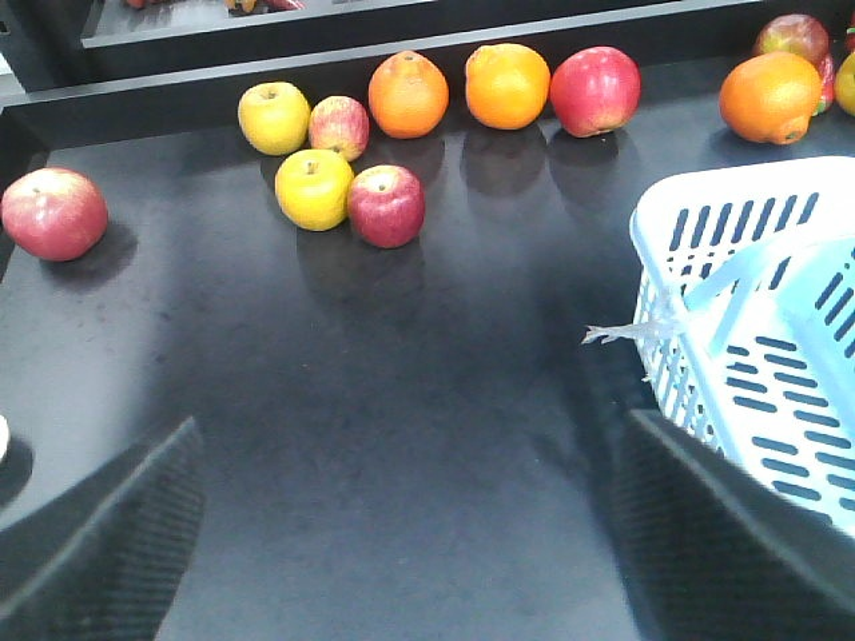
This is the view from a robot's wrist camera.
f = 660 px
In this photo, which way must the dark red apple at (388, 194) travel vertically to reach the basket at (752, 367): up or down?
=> down
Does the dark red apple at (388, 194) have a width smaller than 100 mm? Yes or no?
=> Yes.
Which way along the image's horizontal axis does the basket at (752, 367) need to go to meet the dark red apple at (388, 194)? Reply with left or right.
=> left
